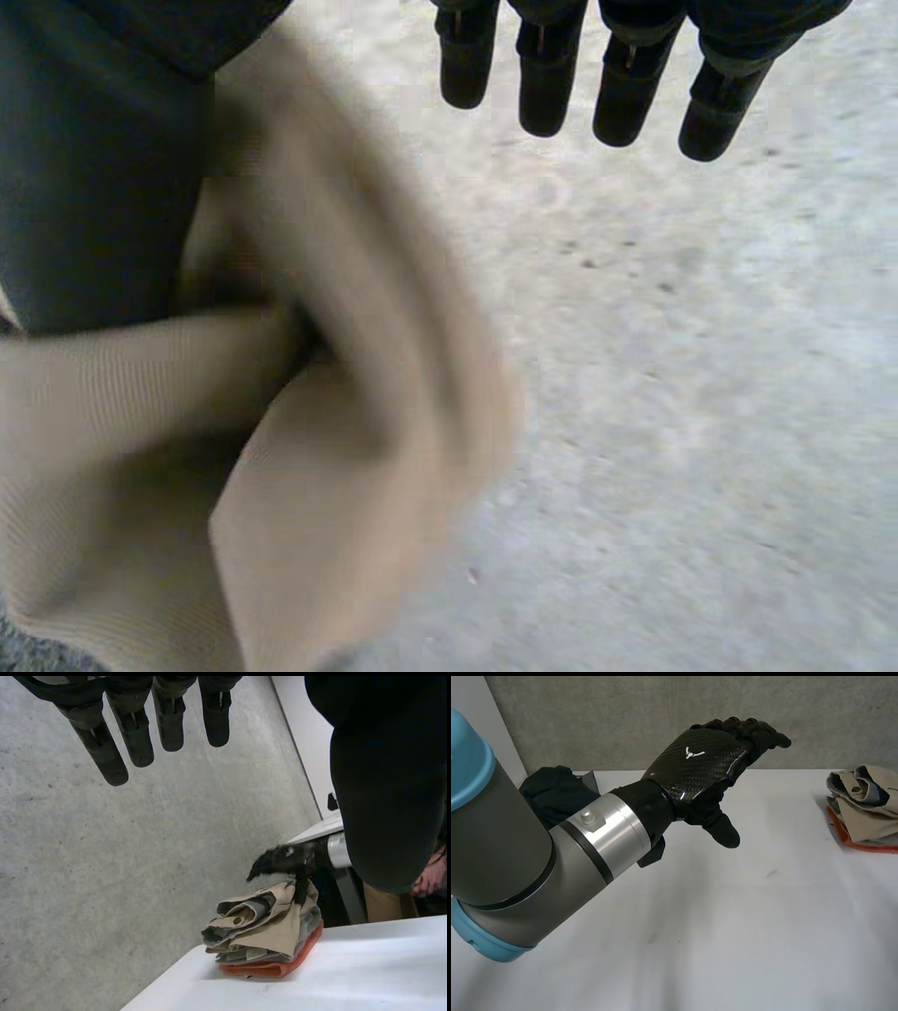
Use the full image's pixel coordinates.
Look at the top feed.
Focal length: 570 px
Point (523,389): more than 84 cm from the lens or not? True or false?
false
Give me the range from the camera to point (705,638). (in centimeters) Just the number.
55.4
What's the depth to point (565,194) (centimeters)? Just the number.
51.6
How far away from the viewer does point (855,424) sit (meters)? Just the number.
0.510
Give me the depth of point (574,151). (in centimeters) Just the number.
51.0
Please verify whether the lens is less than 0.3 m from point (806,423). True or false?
false
